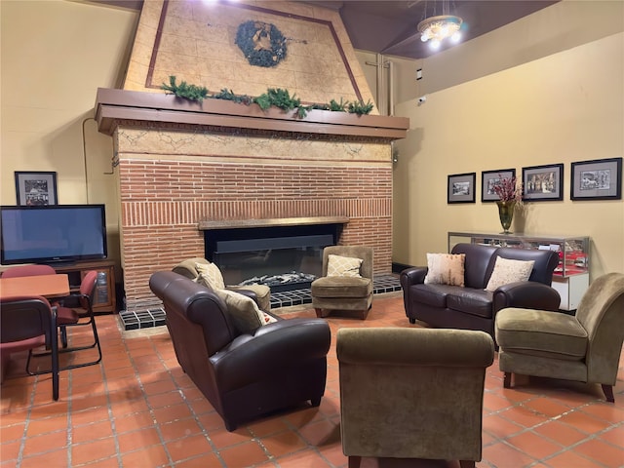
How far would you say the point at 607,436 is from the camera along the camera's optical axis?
2.40m

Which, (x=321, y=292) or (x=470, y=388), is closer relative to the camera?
(x=470, y=388)

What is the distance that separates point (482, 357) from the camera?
182 centimetres

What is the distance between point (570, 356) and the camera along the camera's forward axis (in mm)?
2883

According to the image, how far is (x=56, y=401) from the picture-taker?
2.92 metres

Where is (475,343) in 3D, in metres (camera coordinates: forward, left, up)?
(1.81, -0.73, -0.49)

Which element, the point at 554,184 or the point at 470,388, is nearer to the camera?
the point at 470,388

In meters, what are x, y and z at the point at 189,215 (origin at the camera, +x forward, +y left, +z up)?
(5.30, 1.59, 0.23)

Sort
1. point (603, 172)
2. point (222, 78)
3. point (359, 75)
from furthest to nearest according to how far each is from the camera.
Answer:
point (359, 75), point (222, 78), point (603, 172)

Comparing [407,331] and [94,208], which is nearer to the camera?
[407,331]

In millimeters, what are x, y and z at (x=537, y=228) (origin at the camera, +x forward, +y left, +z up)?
(5379, -2977, 71)

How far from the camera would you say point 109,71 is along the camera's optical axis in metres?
5.53

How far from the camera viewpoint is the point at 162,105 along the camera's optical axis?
4836mm

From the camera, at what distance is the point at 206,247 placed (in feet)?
18.2

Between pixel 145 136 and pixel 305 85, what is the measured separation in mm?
2435

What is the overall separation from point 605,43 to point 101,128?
608 centimetres

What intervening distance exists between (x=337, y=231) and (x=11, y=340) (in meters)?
4.48

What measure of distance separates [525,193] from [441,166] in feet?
4.96

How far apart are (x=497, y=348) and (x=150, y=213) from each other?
414 cm

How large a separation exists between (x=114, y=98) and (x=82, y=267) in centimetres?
204

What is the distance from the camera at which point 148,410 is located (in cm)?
278

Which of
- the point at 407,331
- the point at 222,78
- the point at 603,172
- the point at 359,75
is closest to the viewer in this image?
the point at 407,331

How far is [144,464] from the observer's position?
2199 mm
